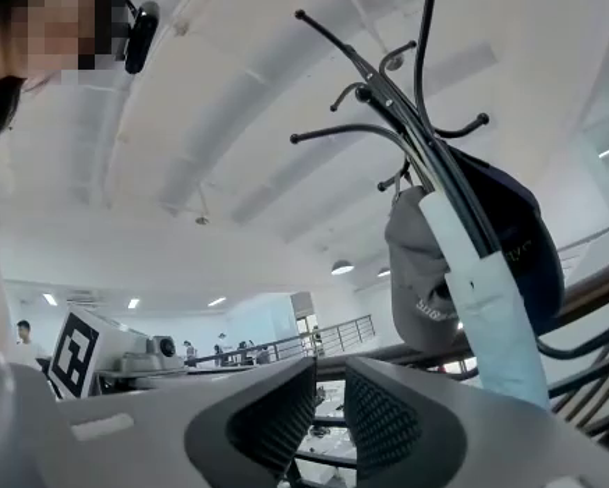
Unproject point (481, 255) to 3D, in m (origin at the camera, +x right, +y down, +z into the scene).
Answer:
(0.207, 0.012, 0.197)

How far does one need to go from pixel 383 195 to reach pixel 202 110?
3.536 metres

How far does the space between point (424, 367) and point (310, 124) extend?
9.726ft

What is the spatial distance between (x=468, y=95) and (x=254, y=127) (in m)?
3.124

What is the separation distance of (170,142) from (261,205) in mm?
1919

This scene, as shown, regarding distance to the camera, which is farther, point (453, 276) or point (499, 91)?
point (499, 91)

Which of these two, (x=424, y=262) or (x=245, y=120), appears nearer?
(x=424, y=262)

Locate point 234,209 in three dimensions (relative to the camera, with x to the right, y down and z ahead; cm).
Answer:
(-130.4, -63.9, 389.8)

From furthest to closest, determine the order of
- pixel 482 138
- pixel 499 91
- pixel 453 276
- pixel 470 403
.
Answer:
1. pixel 482 138
2. pixel 499 91
3. pixel 453 276
4. pixel 470 403

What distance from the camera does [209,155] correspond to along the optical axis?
107.42 inches

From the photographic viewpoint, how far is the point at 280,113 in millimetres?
2430

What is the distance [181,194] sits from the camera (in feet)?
10.371

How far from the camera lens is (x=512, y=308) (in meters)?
0.121

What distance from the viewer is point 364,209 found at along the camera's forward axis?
4508mm

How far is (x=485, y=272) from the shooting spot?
141mm

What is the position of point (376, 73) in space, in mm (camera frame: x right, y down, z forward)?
(129, -333, 331)

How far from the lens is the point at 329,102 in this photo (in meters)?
2.390

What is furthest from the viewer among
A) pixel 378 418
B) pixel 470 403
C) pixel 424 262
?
pixel 424 262

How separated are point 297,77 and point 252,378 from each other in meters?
2.723

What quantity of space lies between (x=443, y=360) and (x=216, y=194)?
3694 millimetres

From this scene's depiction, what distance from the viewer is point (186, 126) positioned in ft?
7.328

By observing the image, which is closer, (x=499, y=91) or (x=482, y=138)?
(x=499, y=91)

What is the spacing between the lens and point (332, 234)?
520.6 cm
